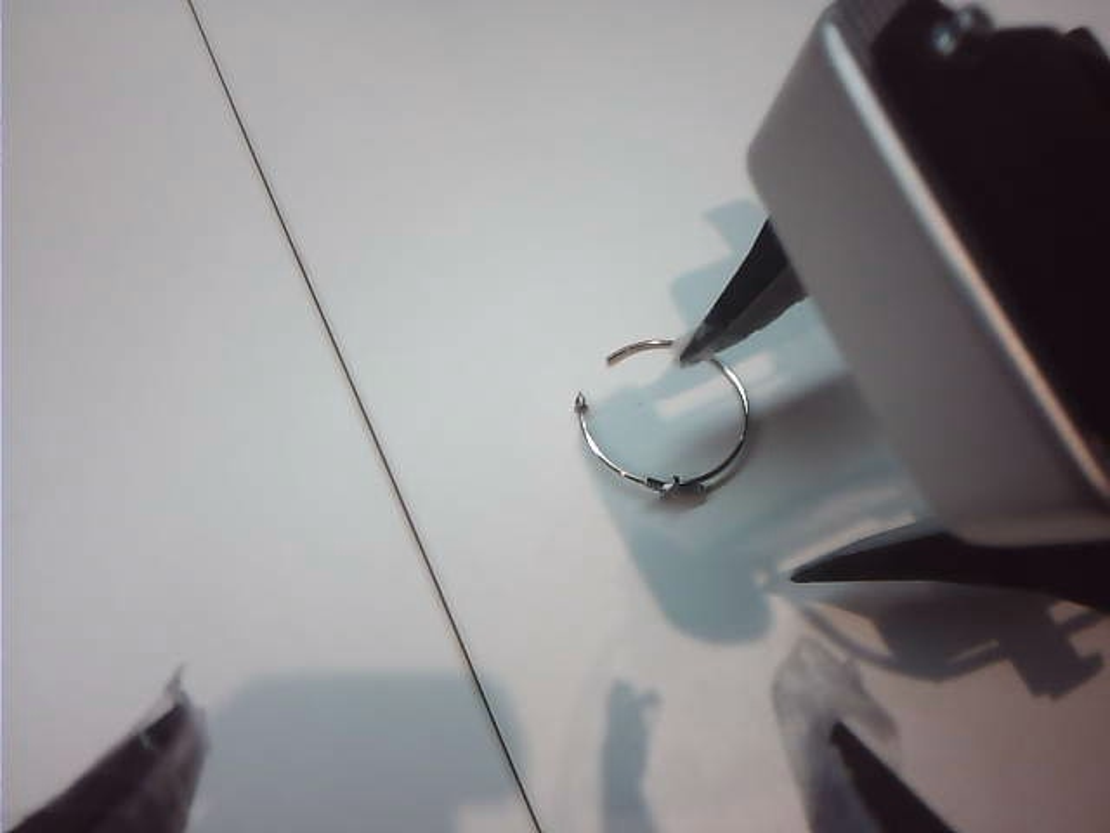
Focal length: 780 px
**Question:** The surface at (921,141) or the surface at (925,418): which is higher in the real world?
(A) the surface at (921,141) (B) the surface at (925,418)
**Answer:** A

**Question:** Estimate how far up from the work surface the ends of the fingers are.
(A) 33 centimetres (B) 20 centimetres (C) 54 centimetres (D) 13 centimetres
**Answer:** D

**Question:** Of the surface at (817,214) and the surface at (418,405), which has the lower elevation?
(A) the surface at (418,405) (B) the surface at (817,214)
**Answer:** A

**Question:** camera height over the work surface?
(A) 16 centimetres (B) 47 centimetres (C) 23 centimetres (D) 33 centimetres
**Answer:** C

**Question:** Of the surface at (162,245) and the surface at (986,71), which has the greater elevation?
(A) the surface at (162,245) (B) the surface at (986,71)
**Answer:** B

